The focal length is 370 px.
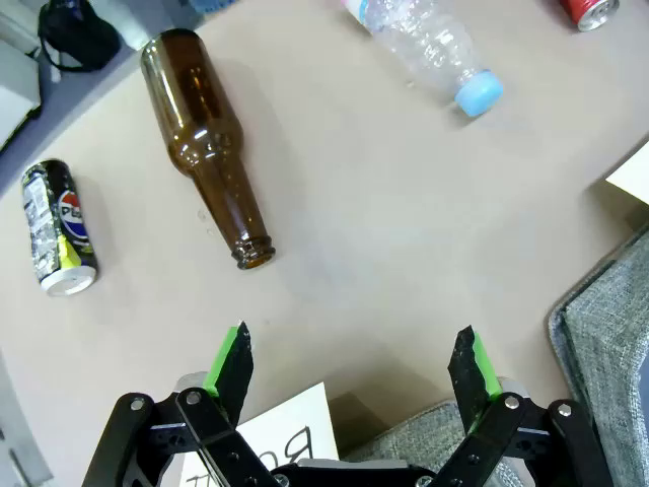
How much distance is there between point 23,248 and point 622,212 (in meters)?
0.548

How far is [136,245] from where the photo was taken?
0.870 feet

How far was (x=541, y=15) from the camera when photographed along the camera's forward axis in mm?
232

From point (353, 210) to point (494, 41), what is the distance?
184mm

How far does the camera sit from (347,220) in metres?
0.242

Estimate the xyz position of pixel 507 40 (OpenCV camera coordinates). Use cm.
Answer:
(14.2, -18.0, 23.5)

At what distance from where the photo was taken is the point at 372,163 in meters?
0.243

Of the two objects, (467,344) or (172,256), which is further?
(172,256)

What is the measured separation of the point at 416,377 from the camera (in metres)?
0.226

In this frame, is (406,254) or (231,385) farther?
(406,254)

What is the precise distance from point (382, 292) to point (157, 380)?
7.21 inches

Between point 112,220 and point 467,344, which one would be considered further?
point 112,220

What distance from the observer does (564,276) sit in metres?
0.217

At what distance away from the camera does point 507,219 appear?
227 millimetres

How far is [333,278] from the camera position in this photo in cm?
23.9

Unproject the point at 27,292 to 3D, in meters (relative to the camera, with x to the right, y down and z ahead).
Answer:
(-0.312, 0.031, 0.284)

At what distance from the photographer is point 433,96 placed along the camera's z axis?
0.788 ft

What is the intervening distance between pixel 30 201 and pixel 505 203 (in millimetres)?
377

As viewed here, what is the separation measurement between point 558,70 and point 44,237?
43.7cm

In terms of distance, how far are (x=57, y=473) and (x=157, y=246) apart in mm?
282

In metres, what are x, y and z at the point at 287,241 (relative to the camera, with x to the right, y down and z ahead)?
(-0.030, -0.014, 0.246)
